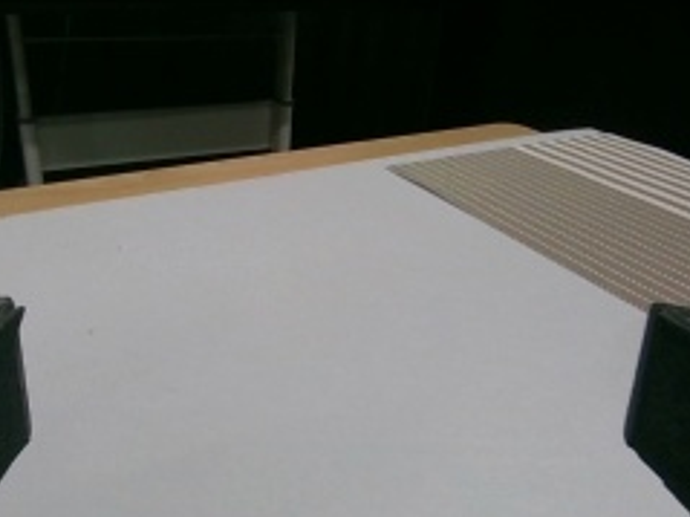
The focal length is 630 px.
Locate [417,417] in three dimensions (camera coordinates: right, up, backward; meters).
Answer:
(0.030, -0.068, -0.270)

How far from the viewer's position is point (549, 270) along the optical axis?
40.7 centimetres

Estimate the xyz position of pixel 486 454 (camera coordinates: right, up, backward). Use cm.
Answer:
(5.6, -7.8, -25.4)

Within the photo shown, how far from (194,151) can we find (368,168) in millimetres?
1356

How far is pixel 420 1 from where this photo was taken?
1.396m

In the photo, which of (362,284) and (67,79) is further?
(67,79)

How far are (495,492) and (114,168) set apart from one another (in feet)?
5.417

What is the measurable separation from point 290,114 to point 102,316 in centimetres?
162.7

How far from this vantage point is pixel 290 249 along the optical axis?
395mm

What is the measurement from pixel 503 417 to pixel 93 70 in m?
1.576

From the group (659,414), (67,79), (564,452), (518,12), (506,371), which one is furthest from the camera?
(67,79)

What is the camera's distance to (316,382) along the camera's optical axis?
282 millimetres

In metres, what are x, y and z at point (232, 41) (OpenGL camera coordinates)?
(-0.314, 0.596, -1.734)

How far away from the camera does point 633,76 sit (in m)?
1.107

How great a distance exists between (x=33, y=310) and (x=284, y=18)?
1.600 meters

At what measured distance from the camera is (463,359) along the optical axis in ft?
1.021

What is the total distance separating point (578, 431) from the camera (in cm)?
27.5

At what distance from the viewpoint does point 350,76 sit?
182.0 cm

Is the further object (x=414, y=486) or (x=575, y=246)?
(x=575, y=246)

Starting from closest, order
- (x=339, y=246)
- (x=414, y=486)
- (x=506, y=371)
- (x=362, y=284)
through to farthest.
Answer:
(x=414, y=486), (x=506, y=371), (x=362, y=284), (x=339, y=246)

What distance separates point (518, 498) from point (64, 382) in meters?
0.190

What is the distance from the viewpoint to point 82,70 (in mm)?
1554

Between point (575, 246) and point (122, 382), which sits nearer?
point (122, 382)
